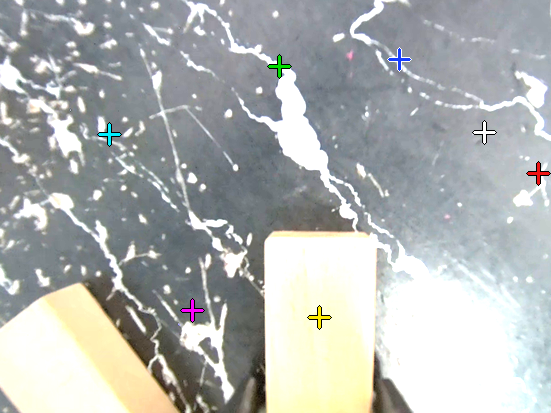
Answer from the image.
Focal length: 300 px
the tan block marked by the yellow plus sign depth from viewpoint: 7.7 cm
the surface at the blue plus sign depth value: 8.7 cm
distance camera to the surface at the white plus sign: 8.4 cm
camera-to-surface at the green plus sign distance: 9.2 cm
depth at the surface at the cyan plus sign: 10.0 cm
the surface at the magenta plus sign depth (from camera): 9.9 cm
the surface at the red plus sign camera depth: 8.2 cm
